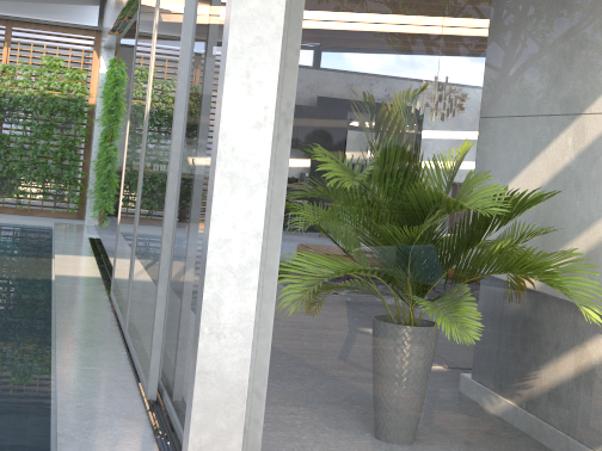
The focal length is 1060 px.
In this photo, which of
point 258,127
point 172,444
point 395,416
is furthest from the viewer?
point 172,444

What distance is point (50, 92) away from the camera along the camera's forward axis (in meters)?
16.7

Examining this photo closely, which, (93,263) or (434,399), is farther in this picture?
(93,263)

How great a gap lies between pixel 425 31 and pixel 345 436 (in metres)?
1.64

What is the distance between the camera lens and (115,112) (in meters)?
14.8

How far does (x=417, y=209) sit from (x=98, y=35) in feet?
44.7

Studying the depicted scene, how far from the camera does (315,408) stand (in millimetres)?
4224

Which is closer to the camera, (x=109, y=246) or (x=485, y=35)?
(x=485, y=35)

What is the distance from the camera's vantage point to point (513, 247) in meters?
4.36

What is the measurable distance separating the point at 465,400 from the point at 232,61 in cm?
167

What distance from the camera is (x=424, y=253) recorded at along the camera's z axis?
427cm

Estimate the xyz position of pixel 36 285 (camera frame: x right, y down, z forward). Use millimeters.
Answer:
(-2433, 551, 9789)

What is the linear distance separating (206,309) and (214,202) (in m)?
0.41

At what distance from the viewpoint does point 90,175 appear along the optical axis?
53.3ft

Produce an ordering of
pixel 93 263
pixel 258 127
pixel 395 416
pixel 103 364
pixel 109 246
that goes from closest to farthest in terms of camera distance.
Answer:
pixel 258 127 < pixel 395 416 < pixel 103 364 < pixel 93 263 < pixel 109 246

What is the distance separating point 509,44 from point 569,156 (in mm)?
532

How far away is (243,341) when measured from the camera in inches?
160

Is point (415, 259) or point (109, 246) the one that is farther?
point (109, 246)

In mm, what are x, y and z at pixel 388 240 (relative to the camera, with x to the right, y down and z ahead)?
(350, 58, 4235)

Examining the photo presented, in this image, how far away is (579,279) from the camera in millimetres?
4439

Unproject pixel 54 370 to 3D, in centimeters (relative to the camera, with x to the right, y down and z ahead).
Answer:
(-148, 87, 641)

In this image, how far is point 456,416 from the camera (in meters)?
4.36

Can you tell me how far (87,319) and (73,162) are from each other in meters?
9.32
